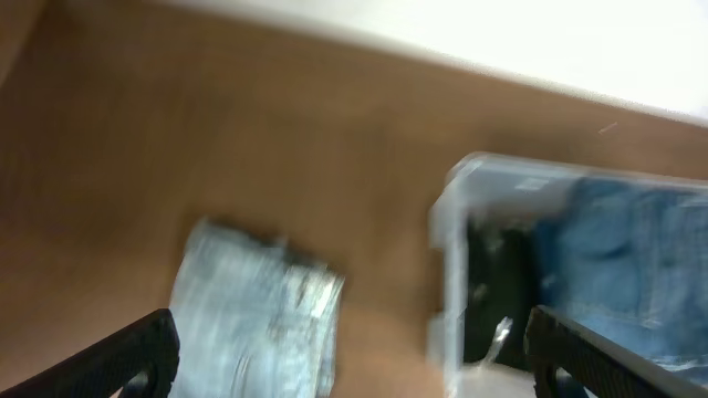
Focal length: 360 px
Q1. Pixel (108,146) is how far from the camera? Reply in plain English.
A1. Relative to the camera, pixel (108,146) sits at a depth of 52.3 centimetres.

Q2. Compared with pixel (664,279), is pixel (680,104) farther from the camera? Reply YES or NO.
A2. YES

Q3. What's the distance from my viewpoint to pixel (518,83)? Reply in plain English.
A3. The distance from the camera to pixel (518,83) is 62.0 centimetres.

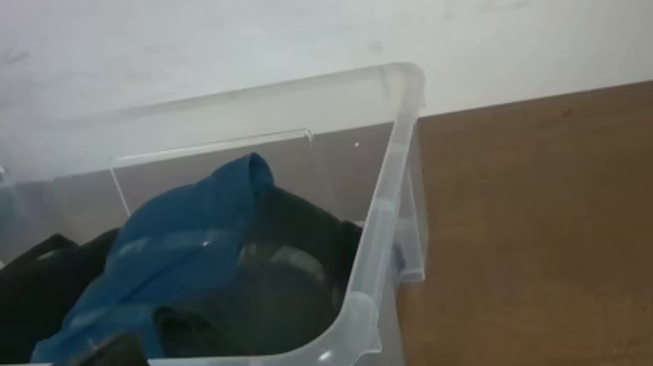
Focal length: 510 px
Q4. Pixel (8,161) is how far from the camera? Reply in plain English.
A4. Relative to the camera, pixel (8,161) sits at a depth of 48.3 centimetres.

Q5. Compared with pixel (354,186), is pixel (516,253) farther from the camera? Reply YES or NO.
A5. NO

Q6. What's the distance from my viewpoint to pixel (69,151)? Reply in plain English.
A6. The distance from the camera to pixel (69,151) is 47.8 centimetres.

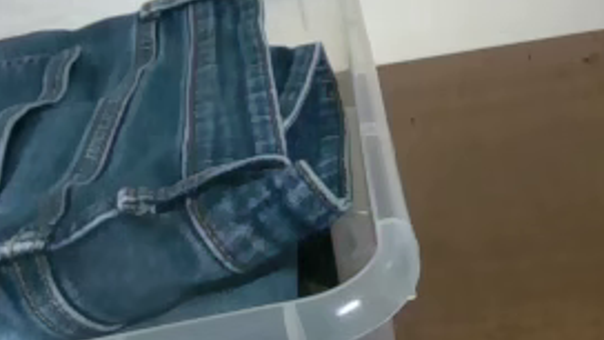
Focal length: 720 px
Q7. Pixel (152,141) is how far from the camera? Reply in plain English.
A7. Relative to the camera, pixel (152,141) sits at a depth of 28.9 centimetres.

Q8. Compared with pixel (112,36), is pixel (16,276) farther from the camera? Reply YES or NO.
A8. NO

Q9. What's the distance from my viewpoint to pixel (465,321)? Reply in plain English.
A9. The distance from the camera to pixel (465,321) is 35.0 centimetres.

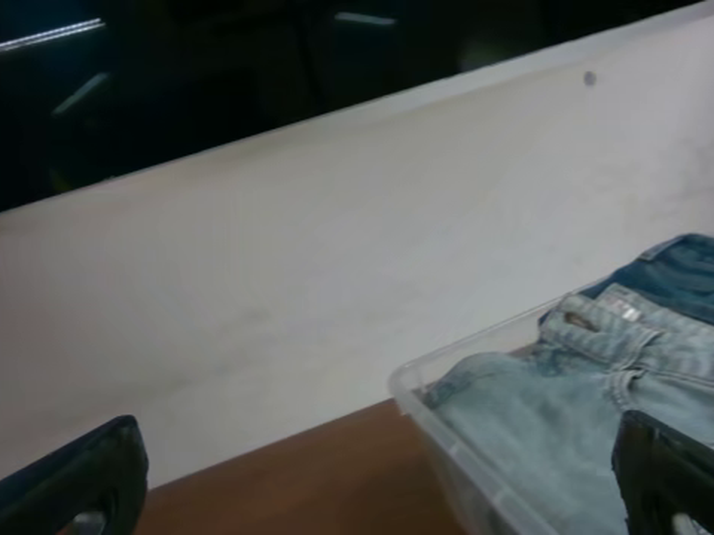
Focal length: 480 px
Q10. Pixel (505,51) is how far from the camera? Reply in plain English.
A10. Relative to the camera, pixel (505,51) sits at a depth of 63.2 centimetres.

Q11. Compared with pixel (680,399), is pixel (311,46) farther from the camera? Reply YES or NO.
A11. YES

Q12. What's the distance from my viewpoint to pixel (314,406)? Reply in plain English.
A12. The distance from the camera to pixel (314,406) is 65.6 centimetres.

